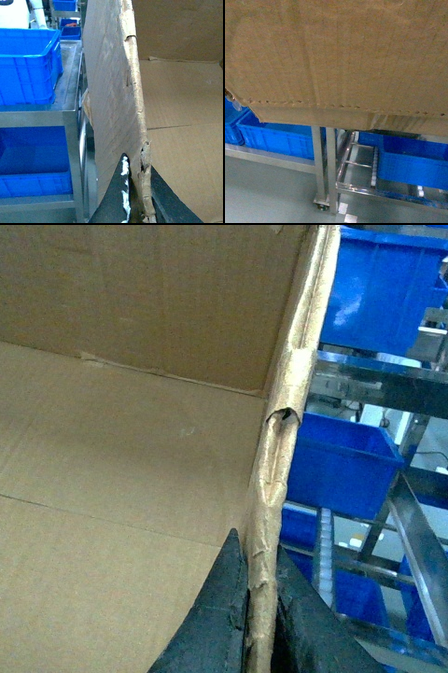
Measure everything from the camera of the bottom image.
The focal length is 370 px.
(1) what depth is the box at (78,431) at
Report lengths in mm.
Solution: 305 mm or so.
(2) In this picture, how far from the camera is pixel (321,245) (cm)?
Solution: 13.9 cm or so.
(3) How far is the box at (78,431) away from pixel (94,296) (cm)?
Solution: Close to 10.6 cm.
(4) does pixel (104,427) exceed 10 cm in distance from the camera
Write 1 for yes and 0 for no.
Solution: 1
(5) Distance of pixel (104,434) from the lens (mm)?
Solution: 306 mm.
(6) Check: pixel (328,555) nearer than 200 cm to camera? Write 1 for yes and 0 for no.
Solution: 1
